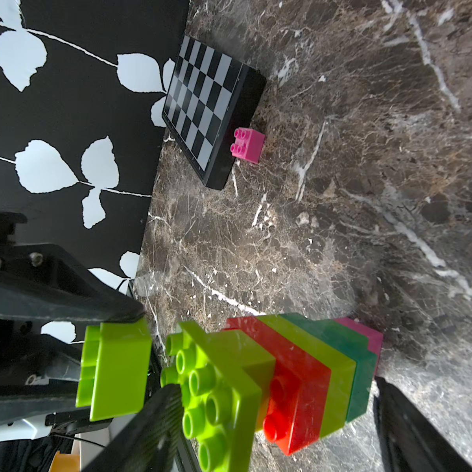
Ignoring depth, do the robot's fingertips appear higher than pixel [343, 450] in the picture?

yes

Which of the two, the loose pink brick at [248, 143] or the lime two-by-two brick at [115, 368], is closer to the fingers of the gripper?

lime two-by-two brick

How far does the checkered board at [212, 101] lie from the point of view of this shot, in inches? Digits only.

13.9

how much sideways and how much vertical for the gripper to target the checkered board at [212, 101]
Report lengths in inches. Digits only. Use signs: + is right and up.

-3.5, +3.5

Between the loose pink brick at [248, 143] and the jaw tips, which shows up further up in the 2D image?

the loose pink brick at [248, 143]

